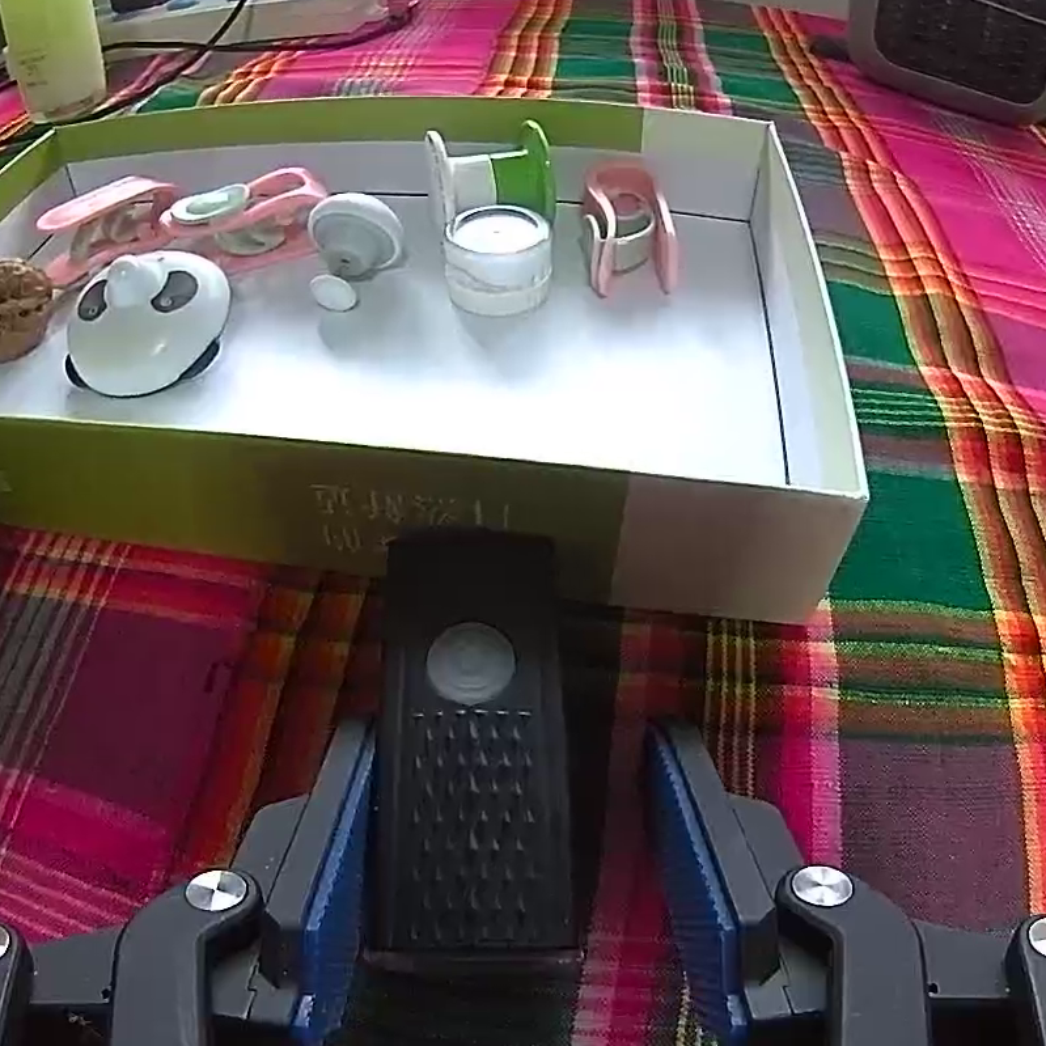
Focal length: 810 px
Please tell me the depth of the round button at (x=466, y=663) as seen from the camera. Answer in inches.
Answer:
Roughly 4.6 in.
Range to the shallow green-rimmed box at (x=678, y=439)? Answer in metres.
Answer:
Close to 0.171 m.
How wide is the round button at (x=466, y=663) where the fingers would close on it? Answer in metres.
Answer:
It measures about 0.013 m.
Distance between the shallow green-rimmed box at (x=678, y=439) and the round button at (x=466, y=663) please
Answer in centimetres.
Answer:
Somewhere around 7.9 cm.
